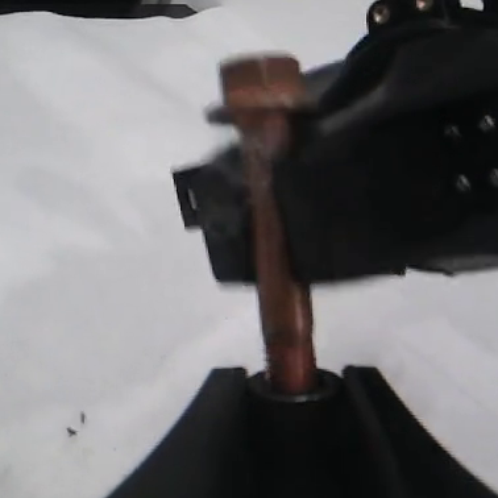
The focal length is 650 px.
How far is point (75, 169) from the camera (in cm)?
40.9
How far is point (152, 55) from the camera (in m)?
0.601
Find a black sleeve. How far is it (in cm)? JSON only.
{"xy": [291, 488], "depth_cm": 10.5}
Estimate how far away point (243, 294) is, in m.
0.394
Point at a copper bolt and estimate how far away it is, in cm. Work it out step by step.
Location: (274, 239)
Endpoints: (259, 54), (293, 395)
Size in pixels = sqrt((293 - 259)**2 + (395 - 54)**2) = 343 px
Actual size ~ 5.5 cm
Depth = focal length * actual size / size in pixels = 650 * 5.5 / 343 = 10.4 cm
